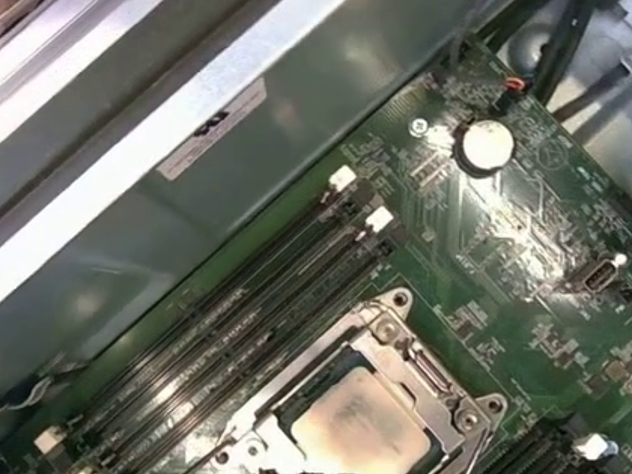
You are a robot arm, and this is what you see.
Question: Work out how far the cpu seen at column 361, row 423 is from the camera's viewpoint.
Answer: 0.224 m

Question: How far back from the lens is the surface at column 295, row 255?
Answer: 0.235 m

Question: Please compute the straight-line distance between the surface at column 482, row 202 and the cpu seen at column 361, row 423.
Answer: 0.099 m

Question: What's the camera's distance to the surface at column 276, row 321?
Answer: 0.234 m

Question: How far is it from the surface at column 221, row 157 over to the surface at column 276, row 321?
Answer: 0.098 m

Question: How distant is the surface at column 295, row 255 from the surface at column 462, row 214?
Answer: 0.069 m

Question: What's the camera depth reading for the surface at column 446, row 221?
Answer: 0.242 m

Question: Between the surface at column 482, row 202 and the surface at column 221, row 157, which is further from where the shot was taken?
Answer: the surface at column 482, row 202

